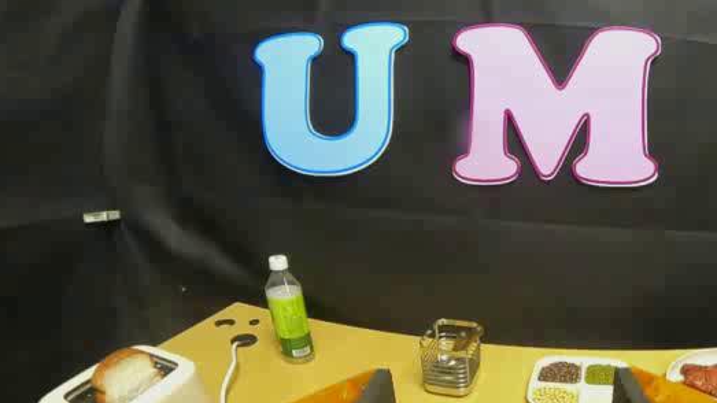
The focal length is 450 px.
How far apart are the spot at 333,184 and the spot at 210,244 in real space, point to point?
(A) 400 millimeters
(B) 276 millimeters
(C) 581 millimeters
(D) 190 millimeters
A
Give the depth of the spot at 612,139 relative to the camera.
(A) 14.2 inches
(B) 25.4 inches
B
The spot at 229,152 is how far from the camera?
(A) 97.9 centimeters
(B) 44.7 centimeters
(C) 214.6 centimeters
A
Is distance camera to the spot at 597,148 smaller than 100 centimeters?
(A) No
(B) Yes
B
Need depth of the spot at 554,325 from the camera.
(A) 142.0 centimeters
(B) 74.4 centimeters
B
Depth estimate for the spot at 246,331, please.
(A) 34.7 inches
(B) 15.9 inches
A
